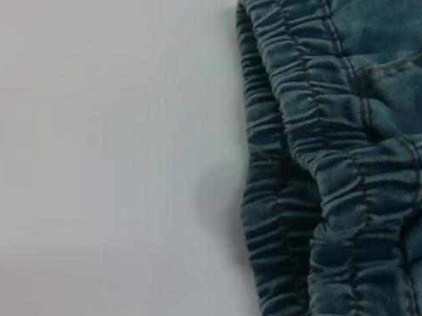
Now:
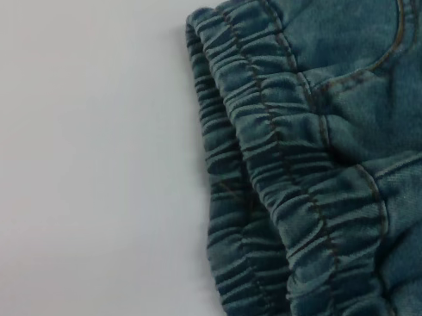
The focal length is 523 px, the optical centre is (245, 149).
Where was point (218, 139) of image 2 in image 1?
[261, 112]
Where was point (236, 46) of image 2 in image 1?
[284, 27]
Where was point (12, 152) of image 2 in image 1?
[63, 109]
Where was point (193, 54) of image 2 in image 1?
[242, 33]
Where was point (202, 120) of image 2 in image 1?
[247, 93]
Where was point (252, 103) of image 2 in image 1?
[297, 80]
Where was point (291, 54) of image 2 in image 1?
[337, 39]
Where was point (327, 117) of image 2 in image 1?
[368, 100]
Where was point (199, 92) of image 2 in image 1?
[245, 68]
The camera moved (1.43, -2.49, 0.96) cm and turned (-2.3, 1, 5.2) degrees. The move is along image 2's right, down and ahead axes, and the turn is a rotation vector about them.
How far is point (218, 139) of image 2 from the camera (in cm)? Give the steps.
In image 1: (261, 112)
Lens distortion: small
Corrected for the turn = (261, 112) rotated by (2.3, -1, -5.2) degrees = (248, 90)
Parallax in y = 90 - 139 = -49 px
Pixels from centre = 90 - 149 = -59 px
Depth = (focal length * move down - pixels from centre * move ahead) / parallax = (523 * (-2.49) - (-59) * 0.96) / (-49) = (-1302.27 - (-56.64)) / (-49) = -1245.63 / (-49) = 25.4 cm
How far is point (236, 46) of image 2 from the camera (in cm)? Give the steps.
In image 1: (284, 27)
Lens distortion: small
Corrected for the turn = (284, 27) rotated by (2.3, -1, -5.2) degrees = (263, 2)
Parallax in y = 2 - 46 = -44 px
Pixels from centre = 2 - 149 = -147 px
Depth = (focal length * move down - pixels from centre * move ahead) / parallax = (523 * (-2.49) - (-147) * 0.96) / (-44) = (-1302.27 - (-141.12)) / (-44) = -1161.15 / (-44) = 26.4 cm
